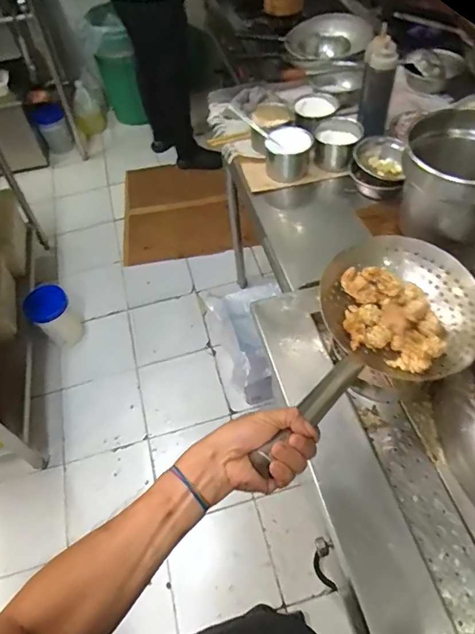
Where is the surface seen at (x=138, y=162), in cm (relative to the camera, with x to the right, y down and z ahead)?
(-49.8, -77.6, 227.0)

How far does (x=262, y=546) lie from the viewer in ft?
4.322

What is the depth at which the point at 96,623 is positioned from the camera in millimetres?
406

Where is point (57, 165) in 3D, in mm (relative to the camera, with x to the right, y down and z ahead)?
(-906, -765, 2272)

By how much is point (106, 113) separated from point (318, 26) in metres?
1.523

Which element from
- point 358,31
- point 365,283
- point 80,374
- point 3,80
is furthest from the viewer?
point 3,80

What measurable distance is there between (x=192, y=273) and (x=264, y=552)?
3.477ft

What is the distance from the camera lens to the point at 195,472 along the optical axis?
47.0 centimetres

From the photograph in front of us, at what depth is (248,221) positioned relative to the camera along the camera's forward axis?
1.842 m

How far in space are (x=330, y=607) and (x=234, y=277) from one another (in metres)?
1.163

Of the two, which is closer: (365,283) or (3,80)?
(365,283)

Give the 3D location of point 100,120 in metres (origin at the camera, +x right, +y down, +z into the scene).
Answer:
(-0.776, -1.114, 2.555)

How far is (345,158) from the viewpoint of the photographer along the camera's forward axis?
3.501ft

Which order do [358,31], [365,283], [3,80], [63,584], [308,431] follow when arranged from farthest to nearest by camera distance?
[3,80], [358,31], [365,283], [308,431], [63,584]

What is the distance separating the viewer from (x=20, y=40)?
1.878 m

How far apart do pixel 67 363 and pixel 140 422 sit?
1.284 ft

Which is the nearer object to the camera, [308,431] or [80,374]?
[308,431]

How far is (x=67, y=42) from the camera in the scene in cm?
209.6

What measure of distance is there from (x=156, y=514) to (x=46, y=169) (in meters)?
2.300

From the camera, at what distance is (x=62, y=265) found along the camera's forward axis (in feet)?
6.330

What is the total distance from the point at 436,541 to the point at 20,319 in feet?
4.905

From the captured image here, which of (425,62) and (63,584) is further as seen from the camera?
(425,62)

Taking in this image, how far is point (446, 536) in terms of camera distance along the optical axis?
0.625 m
